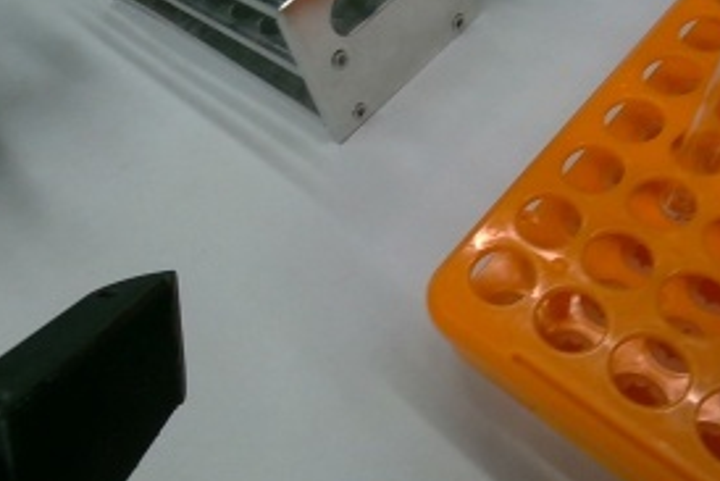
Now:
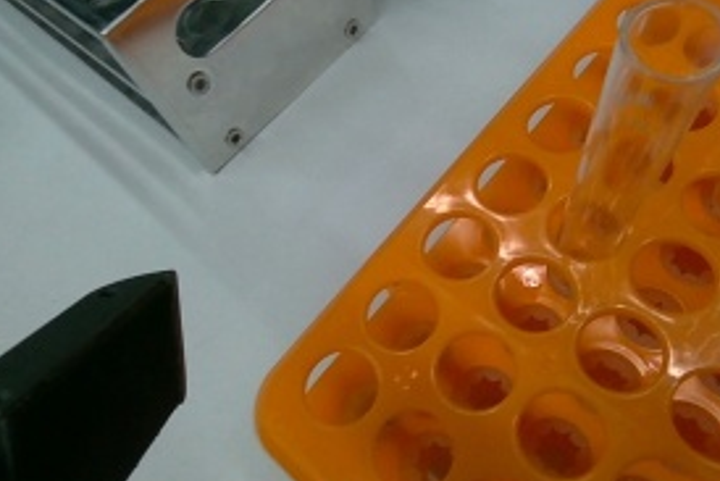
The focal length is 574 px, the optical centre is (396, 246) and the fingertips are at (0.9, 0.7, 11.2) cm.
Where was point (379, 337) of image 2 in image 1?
[530, 238]
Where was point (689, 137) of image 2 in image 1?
out of view
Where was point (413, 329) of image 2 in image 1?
[558, 233]
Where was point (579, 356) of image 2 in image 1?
[706, 247]
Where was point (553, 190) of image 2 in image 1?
[670, 124]
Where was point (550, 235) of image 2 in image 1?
[672, 158]
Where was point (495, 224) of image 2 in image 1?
[621, 152]
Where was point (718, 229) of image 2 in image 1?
out of view
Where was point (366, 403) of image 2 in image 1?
[522, 290]
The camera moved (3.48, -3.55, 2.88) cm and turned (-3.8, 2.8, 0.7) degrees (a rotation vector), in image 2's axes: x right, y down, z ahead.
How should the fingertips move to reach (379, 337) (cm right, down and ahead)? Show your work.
In image 1: (530, 238)
Lens distortion: small
With the camera's turn undone = (530, 238) rotated by (3.8, -2.8, -0.7) degrees = (501, 199)
Parallax in y = 199 - 337 = -138 px
Pixels from centre = 199 - 246 = -47 px
Depth = (focal length * move down - pixels from centre * move ahead) / parallax = (574 * (-3.55) - (-47) * 2.88) / (-138) = (-2037.7 - (-135.36)) / (-138) = -1902.34 / (-138) = 13.8 cm
Right of the camera = (x - centre x) * depth / focal length = (379 - 396) * 13.8 / 574 = -0.4 cm
Down from the camera = (y - centre y) * depth / focal length = (337 - 246) * 13.8 / 574 = 2.2 cm
From the fingertips = (right, down, depth) - fingertips = (-0.4, 2.2, 13.8) - (0.9, 0.7, 11.2) = (-1.3, 1.5, 2.6) cm
Between the fingers? no
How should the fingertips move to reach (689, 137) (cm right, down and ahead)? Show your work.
In image 1: out of view, so can't triangulate
Depth by eye ≈ 14.5 cm
Right of the camera = (x - centre x) * depth / focal length = (689 - 396) * 14.5 / 574 = 7.4 cm
Down from the camera = (y - centre y) * depth / focal length = (137 - 246) * 14.5 / 574 = -2.8 cm
From the fingertips = (right, down, depth) - fingertips = (7.4, -2.8, 14.5) - (0.9, 0.7, 11.2) = (6.5, -3.5, 3.3) cm
Between the fingers? no
